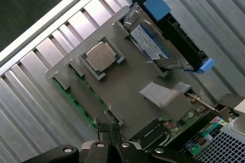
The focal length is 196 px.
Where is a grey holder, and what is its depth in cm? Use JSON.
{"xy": [134, 81], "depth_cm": 36.3}
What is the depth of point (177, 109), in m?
0.224
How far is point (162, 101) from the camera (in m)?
0.230
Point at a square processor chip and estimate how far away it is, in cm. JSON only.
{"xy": [102, 57], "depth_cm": 35.0}
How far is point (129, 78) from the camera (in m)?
0.363
